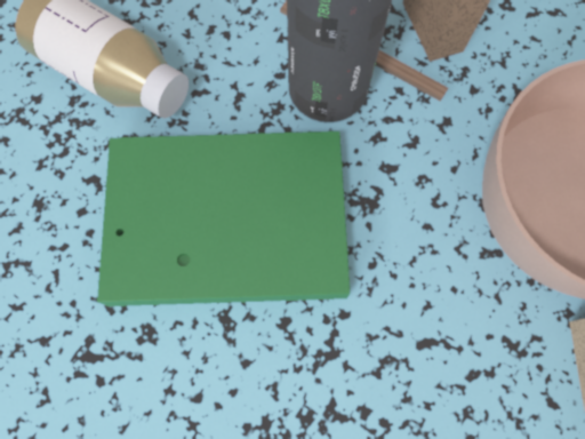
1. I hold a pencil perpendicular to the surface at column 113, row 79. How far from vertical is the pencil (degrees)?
51
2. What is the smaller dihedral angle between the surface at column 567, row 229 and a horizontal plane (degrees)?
0
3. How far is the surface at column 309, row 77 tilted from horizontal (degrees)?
90
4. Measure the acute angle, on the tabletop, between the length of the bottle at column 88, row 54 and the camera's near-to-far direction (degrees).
57
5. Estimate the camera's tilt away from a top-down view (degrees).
17
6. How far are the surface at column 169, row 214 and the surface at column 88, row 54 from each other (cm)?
11
